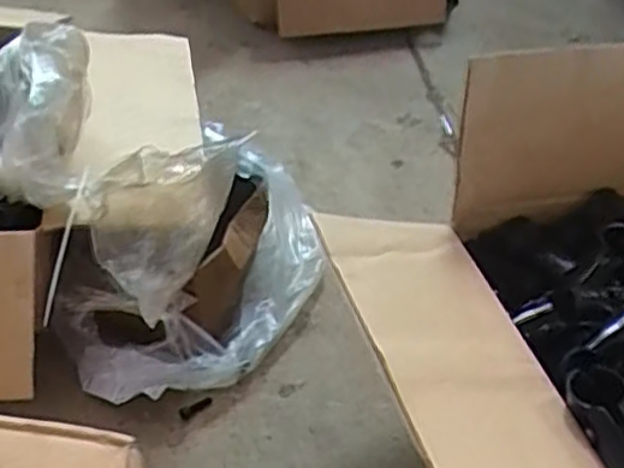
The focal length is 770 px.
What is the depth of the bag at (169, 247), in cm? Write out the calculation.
Endpoints: (206, 127), (206, 389)
Real size ≈ 21.9 cm
Apparent size = 389 - 127 = 262 px
Depth = focal length · real size / apparent size = 770 · 21.9 / 262 = 64.4 cm
